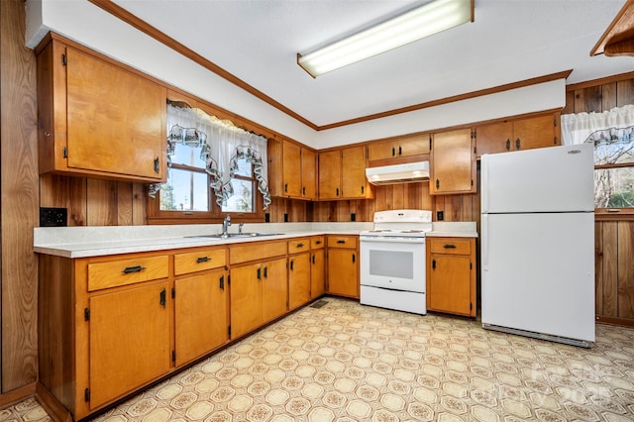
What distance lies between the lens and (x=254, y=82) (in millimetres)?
2904

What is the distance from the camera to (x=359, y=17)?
1975 millimetres

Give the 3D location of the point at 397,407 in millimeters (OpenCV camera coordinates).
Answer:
(481, 1171, 1623)

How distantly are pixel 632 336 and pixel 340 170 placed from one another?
3541 millimetres

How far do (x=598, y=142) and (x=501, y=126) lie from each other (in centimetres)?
98

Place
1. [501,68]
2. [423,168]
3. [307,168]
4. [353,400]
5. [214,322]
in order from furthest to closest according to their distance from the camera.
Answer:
1. [307,168]
2. [423,168]
3. [501,68]
4. [214,322]
5. [353,400]

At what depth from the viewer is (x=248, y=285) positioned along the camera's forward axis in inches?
100

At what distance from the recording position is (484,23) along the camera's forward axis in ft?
6.68

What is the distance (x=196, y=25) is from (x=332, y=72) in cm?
125

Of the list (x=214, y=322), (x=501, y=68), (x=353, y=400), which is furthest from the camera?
(x=501, y=68)

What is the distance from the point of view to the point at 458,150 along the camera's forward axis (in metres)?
3.31

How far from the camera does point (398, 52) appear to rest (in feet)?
7.82

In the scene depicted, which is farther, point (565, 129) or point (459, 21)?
point (565, 129)

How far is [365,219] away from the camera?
13.7 ft

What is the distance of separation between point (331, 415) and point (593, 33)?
3398 mm

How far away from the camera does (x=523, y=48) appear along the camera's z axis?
234cm

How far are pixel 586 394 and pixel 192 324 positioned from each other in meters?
2.67

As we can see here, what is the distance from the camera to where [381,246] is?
3.42m

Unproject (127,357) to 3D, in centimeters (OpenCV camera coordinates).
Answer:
(-115, 89, 166)

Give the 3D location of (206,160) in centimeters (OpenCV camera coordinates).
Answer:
(-111, -50, 273)

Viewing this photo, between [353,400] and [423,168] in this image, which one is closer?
[353,400]

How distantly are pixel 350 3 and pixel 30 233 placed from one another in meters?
2.62

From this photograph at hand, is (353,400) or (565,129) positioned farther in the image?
(565,129)
